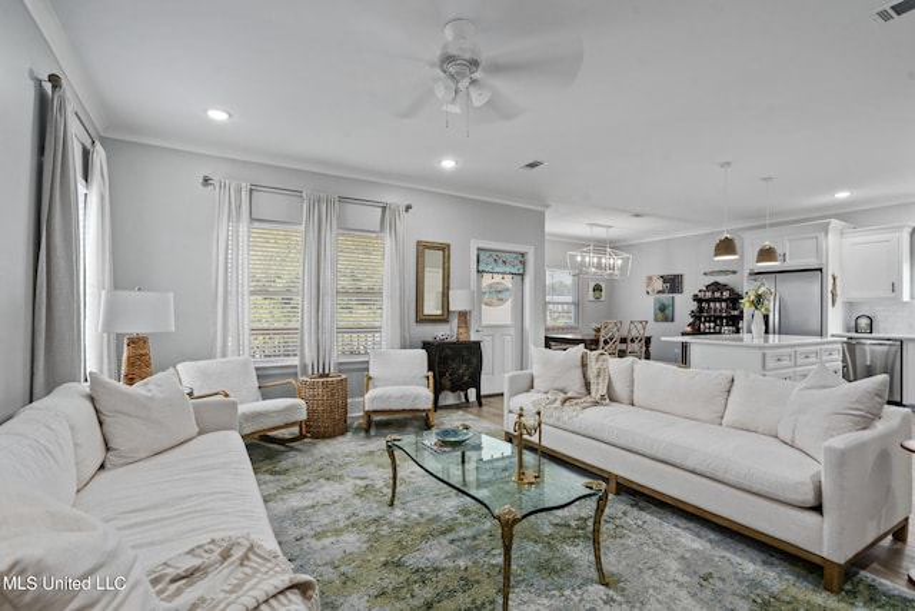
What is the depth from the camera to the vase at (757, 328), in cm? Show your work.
Edges: (757, 309), (757, 342)
Physical span across the line of sight ≈ 35.0 cm
Apparent span = 342 − 309 = 33 px
Focal length ≈ 460 px
Depth = focal length × physical span / apparent span = 460 × 35.0 / 33 = 487.9 cm
